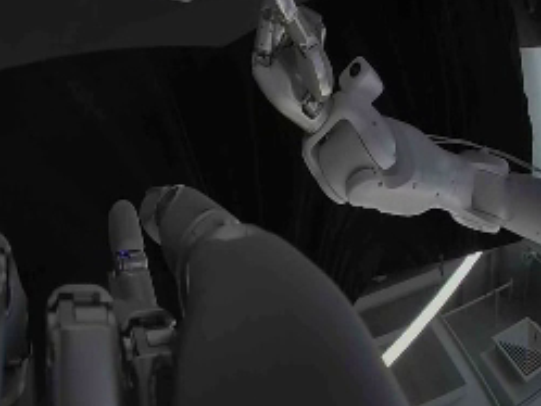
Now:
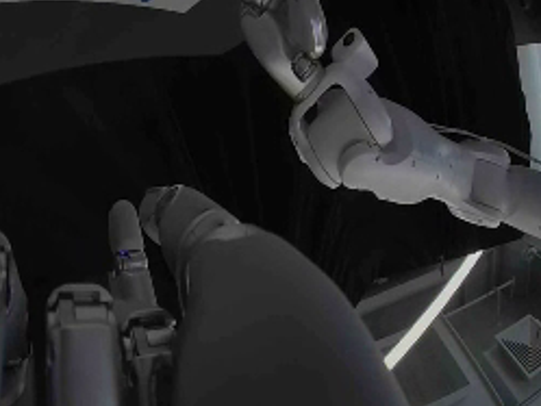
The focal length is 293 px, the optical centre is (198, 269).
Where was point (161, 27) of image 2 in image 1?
[165, 16]
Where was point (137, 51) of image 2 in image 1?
[140, 39]
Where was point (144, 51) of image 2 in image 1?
[147, 40]
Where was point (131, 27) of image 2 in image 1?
[134, 15]
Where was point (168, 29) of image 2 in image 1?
[171, 18]
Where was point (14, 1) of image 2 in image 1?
out of view
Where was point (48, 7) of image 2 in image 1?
out of view
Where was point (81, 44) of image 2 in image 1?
[83, 31]
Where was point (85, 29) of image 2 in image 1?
[88, 15]
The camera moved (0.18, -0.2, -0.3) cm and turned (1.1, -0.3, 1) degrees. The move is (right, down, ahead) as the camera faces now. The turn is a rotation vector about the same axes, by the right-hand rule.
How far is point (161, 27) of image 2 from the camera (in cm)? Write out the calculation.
Match in image 1: (165, 16)
Lens distortion: too large to triangulate
Estimated depth ≈ 38.0 cm
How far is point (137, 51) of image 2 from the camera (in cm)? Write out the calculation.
Match in image 1: (140, 39)
Lens distortion: too large to triangulate
Estimated depth ≈ 41.6 cm
